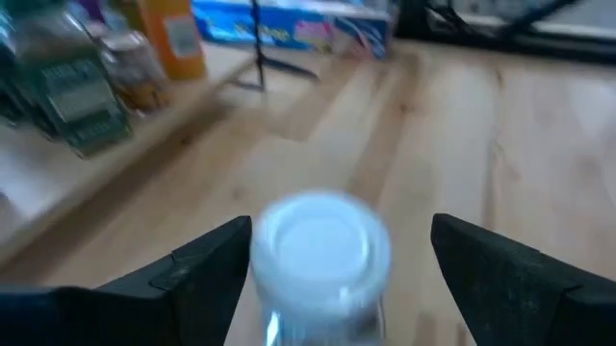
### Sliding the orange-filled bottle @ (171,33) toward the white lid? Push it left or right, as the camera sees it?
A: left
B: right
B

### Considering only the orange-filled bottle @ (171,33) and the green-lidded spice jar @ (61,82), is the orange-filled bottle @ (171,33) in the background or the foreground?
A: the foreground
B: the background
B

### Taking x as the pixel column, increasing rightward, which object would argmin over x return: the white lid or the green-lidded spice jar?
A: the green-lidded spice jar
B: the white lid
A

### Suppose someone insists the orange-filled bottle @ (171,33) is not farther from the camera than the white lid. Are they wrong or right?
A: wrong
B: right
A

### If the gripper always grabs whichever remaining object is closest to the camera, would it grab the white lid later than the green-lidded spice jar?
A: no
B: yes
A

### Which has fewer pixel columns between it and the image's right edge: the green-lidded spice jar or the orange-filled bottle @ (171,33)?
A: the green-lidded spice jar
B: the orange-filled bottle
B

